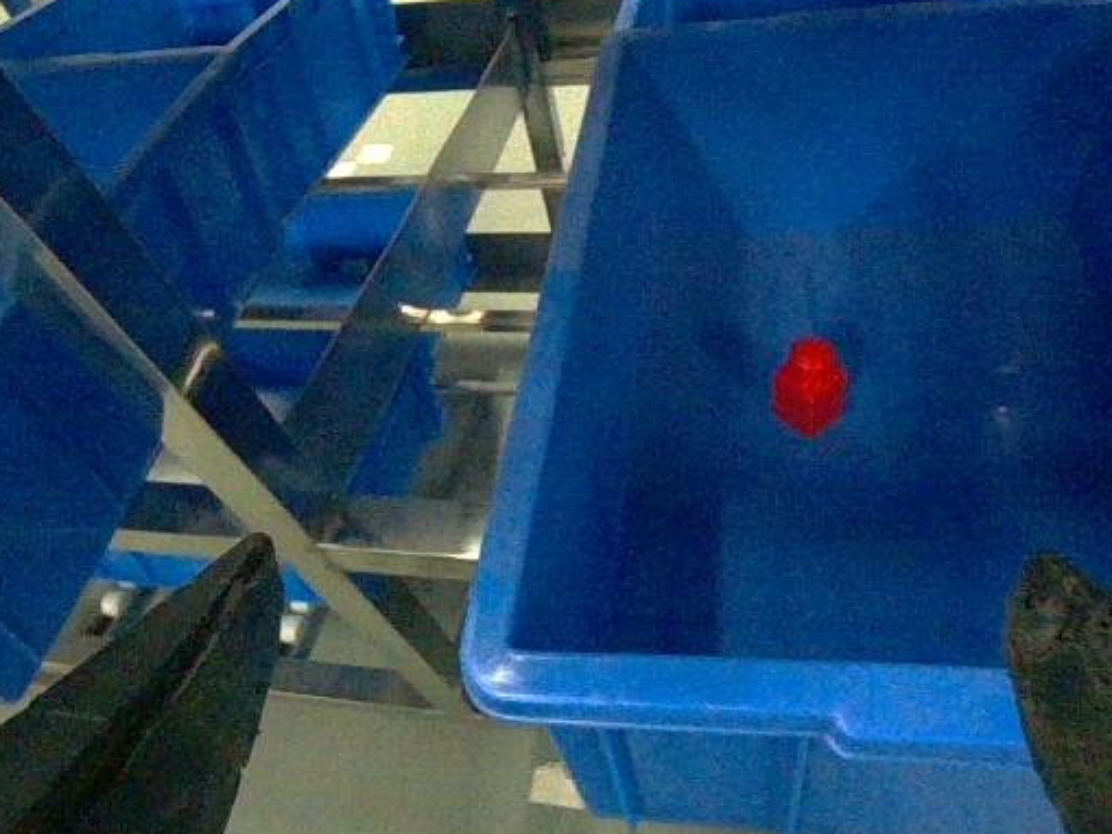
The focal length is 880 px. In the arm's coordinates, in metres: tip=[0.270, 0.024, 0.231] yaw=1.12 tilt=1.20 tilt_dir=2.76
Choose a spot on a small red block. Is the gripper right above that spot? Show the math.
Small red block: pixel (809, 385)
Where the gripper would land: below the picture
Offset right in the picture ~ 0.074 m
Offset up in the picture ~ 0.269 m
Picture right, in the arm's axes = (cos(yaw), sin(yaw)) = (cos(1.12), sin(1.12)) = (0.436, 0.900)
Picture up, in the arm's axes = (-sin(yaw), cos(yaw)) = (-0.900, 0.436)
Move = offset right * picture right + offset up * picture up = 0.074 * (0.436, 0.900) + 0.269 * (-0.900, 0.436) = (-0.210, 0.184) m
Goal = tip + move = (0.270, 0.024) + (-0.210, 0.184) = (0.060, 0.208) m
Distance to move = sqrt((-0.210)**2 + 0.184**2) = 0.279 m
Lined up (within 0.02 m)? 0.279 >= 0.02, so no
